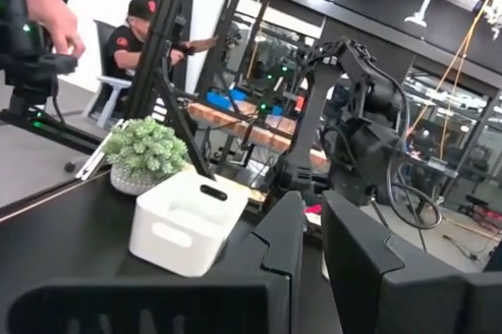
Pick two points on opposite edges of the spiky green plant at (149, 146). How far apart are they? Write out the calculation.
Actual span ≈ 12.1 cm
Opposite edges: (132, 178), (161, 125)
Span in pixels = √((161 - 132)² + (178 - 125)²) = 60 px
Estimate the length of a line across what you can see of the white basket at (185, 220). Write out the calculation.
Actual span ≈ 14.5 cm
Opposite edges: (138, 199), (226, 237)
Span in pixels = √((226 - 138)² + (237 - 199)²) = 96 px
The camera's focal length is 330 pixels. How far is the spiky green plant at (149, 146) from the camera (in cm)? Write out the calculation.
Distance from the camera = focal length · actual span / span in pixels = 330 · 12.1 / 60 = 66.5 cm
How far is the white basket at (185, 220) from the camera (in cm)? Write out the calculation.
Distance from the camera = focal length · actual span / span in pixels = 330 · 14.5 / 96 = 49.8 cm
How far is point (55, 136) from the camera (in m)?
0.816
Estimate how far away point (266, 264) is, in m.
0.062
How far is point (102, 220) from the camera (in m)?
0.571
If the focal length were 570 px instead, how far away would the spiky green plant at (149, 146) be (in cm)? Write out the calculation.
Distance from the camera = focal length · actual span / span in pixels = 570 · 12.1 / 60 = 115.0 cm
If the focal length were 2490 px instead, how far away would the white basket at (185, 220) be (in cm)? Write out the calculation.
Distance from the camera = focal length · actual span / span in pixels = 2490 · 14.5 / 96 = 376.1 cm
